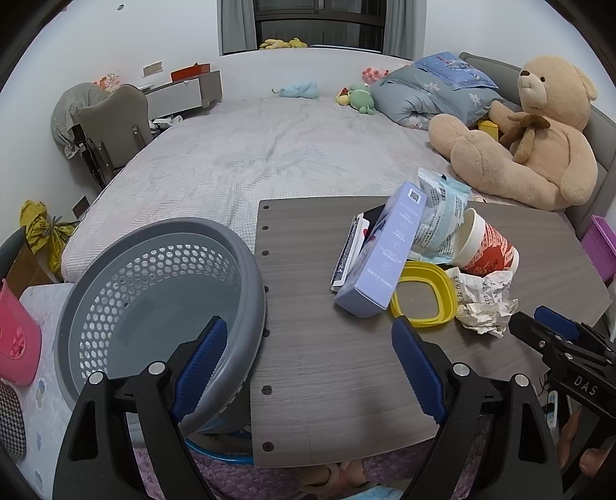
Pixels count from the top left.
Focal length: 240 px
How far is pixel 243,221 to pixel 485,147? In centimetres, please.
I'd say 66.9 centimetres.
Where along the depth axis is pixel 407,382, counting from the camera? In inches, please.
It's 6.5 inches away.
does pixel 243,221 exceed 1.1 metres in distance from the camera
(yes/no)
No.
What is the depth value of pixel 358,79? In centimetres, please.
127.9 centimetres.
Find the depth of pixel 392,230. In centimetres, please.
The camera is 19.8 centimetres from pixel 392,230.
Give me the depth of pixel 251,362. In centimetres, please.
Pixel 251,362 sits about 16.0 centimetres away.
